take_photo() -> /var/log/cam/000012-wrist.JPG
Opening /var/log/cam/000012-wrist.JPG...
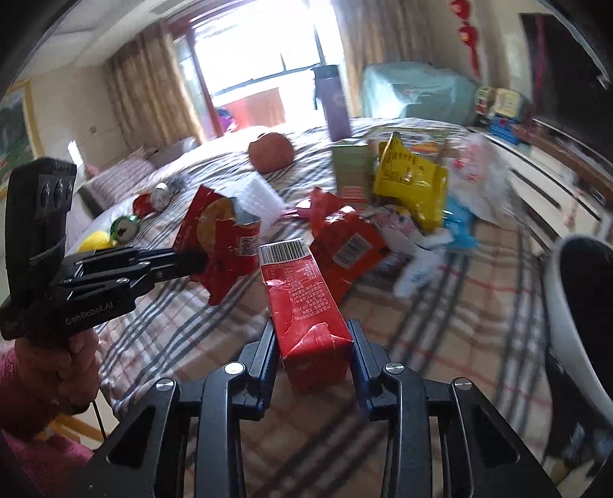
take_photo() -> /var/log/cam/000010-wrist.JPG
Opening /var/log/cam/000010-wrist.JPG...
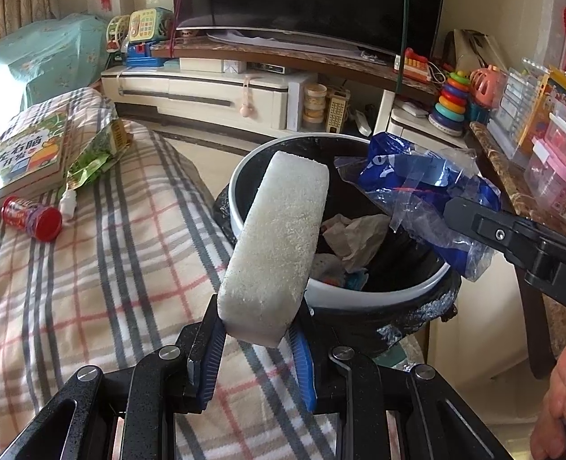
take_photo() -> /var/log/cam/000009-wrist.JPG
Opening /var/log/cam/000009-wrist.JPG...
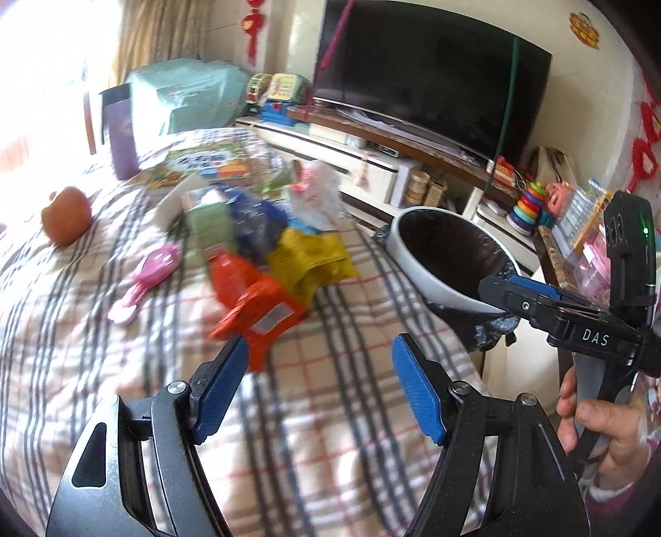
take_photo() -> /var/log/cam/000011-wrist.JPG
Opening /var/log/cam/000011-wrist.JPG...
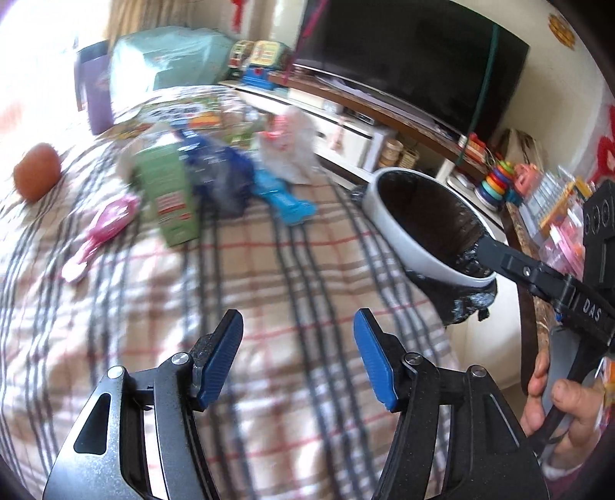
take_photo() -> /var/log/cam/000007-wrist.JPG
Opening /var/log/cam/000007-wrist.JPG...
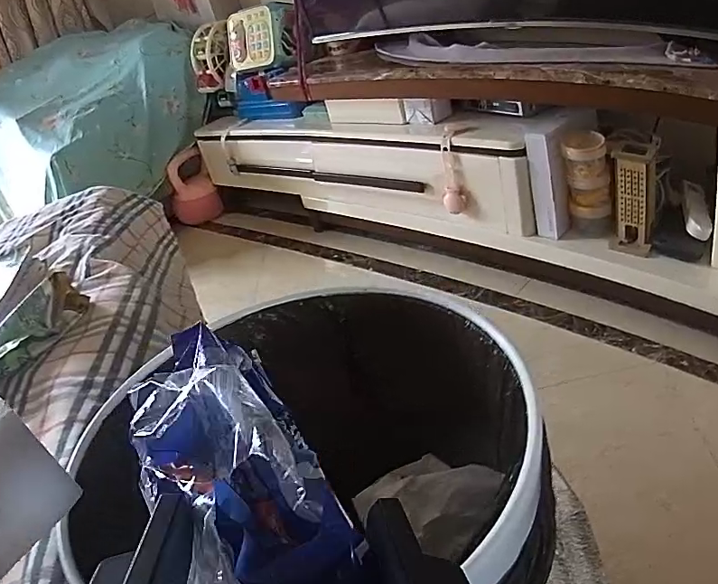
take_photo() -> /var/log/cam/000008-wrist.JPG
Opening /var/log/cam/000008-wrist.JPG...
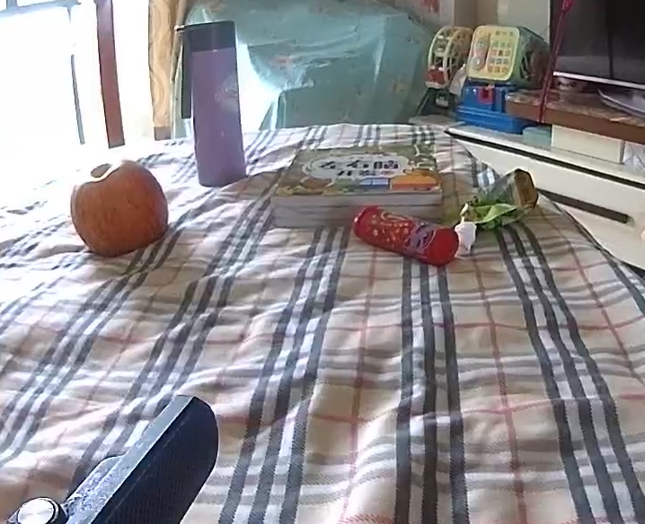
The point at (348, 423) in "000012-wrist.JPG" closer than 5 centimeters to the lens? No.
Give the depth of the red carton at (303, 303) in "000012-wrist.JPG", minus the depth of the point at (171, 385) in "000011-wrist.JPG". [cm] 5.6 centimeters.
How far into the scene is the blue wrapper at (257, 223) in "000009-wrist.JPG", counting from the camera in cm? 22.7 centimeters.
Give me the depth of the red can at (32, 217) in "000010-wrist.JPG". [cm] 17.3 centimeters.
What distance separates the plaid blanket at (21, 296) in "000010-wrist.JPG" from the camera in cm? 14.6 centimeters.
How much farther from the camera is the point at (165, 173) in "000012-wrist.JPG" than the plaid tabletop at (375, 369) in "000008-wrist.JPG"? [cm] 125.5 centimeters.
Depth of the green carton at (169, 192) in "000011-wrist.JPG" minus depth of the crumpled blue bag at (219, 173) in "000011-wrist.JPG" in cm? -2.3 centimeters.
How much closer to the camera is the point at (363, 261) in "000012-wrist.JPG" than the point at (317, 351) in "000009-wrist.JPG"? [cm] 3.8 centimeters.
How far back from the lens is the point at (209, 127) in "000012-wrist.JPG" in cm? 225.4 centimeters.
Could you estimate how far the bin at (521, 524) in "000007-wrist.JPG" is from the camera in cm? 15.8 centimeters.
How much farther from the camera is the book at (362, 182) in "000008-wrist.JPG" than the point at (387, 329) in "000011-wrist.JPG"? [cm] 37.3 centimeters.
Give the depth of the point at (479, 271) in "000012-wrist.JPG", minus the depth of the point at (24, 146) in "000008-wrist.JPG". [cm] -332.5 centimeters.
